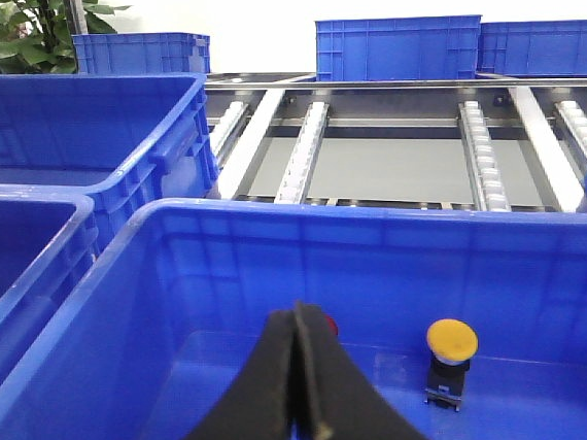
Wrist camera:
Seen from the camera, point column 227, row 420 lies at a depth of 0.07 metres.
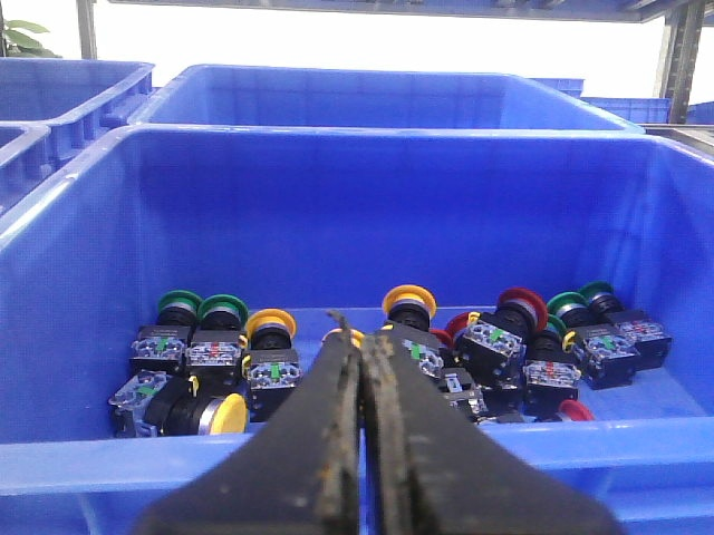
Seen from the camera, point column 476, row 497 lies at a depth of 0.06 metres.
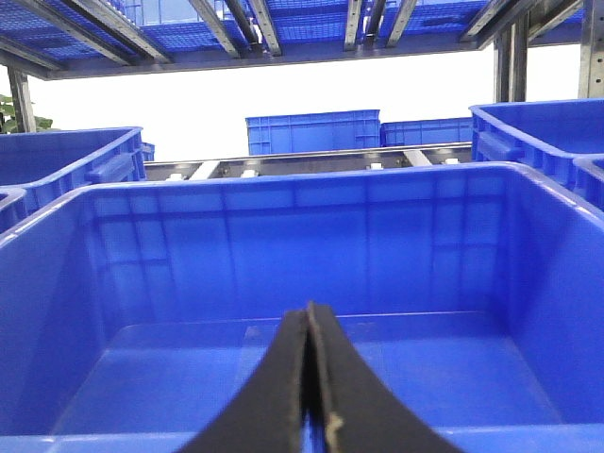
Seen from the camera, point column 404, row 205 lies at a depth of 0.45 metres.
